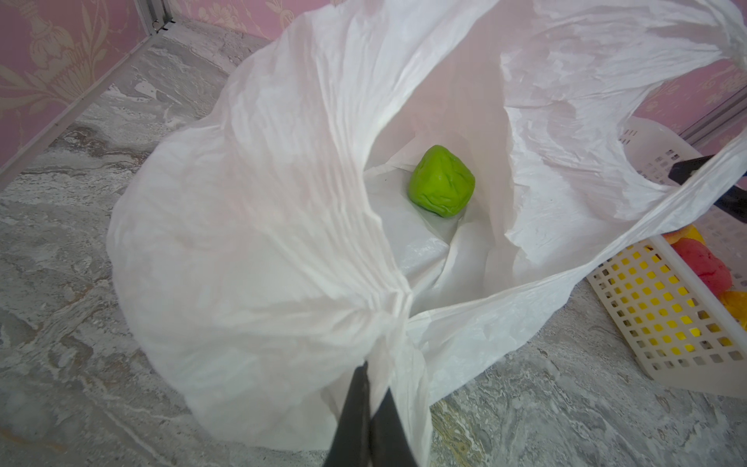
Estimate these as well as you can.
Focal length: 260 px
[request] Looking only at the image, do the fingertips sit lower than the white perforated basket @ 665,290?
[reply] yes
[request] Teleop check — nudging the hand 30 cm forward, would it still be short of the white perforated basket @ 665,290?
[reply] no
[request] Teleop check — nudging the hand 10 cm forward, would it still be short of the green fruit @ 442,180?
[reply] yes
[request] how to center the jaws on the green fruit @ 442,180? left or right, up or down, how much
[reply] 8.5 cm right / 0.0 cm up
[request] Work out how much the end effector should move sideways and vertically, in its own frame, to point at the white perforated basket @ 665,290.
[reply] 29.1 cm right / 7.7 cm down
